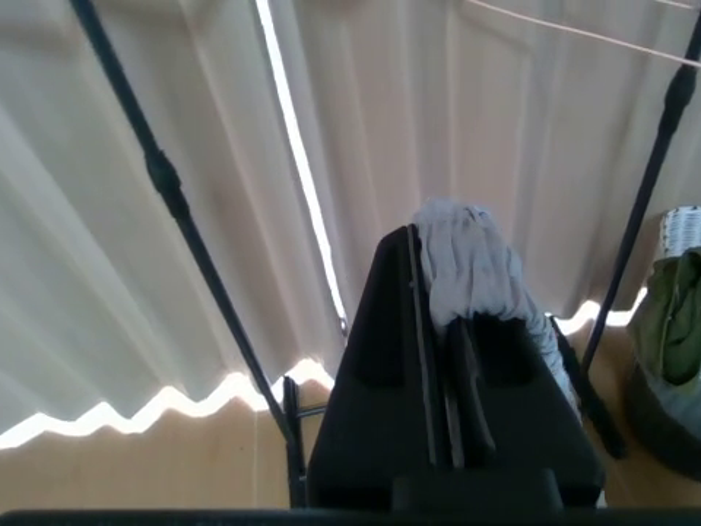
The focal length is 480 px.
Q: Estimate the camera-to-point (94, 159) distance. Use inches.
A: 31.5 in.
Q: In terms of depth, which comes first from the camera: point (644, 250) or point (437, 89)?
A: Point (437, 89).
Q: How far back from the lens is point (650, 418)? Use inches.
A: 39.2 in.
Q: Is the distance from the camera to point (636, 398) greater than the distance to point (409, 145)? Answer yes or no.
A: Yes.
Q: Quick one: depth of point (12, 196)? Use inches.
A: 33.9 in.
